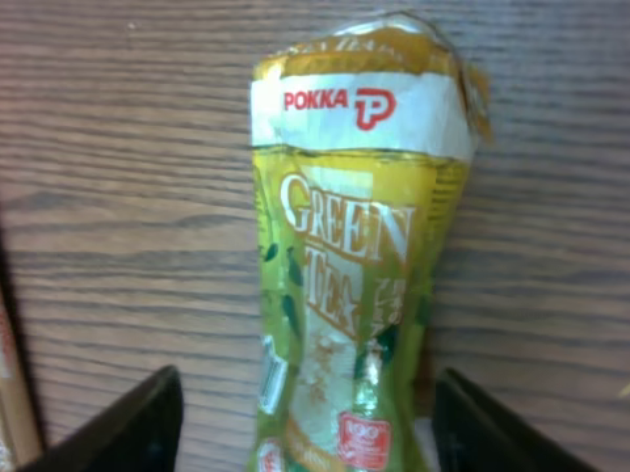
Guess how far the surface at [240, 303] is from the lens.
6.3 in
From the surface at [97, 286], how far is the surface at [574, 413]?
7.2 in
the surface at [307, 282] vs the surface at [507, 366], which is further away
the surface at [507, 366]
